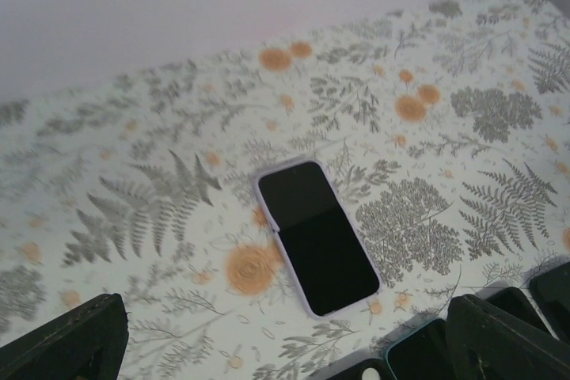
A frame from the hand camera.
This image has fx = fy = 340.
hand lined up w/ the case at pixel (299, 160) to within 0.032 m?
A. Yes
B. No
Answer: B.
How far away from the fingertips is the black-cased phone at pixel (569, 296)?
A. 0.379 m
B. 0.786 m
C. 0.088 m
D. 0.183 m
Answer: A.
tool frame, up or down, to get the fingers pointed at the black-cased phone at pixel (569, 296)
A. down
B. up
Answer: A.
